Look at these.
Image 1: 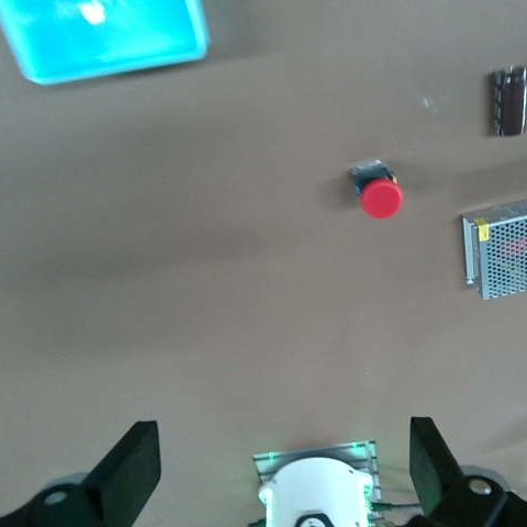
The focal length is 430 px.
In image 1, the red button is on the right.
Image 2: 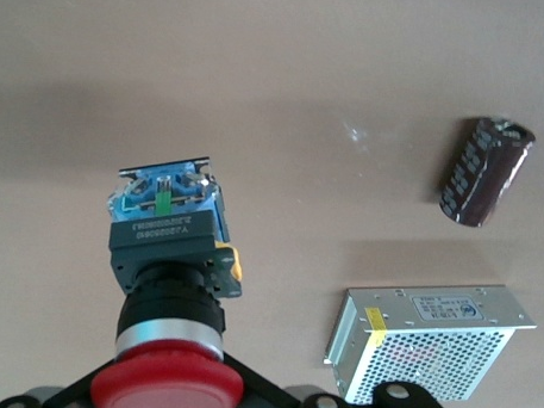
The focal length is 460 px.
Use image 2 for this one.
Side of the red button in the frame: left.
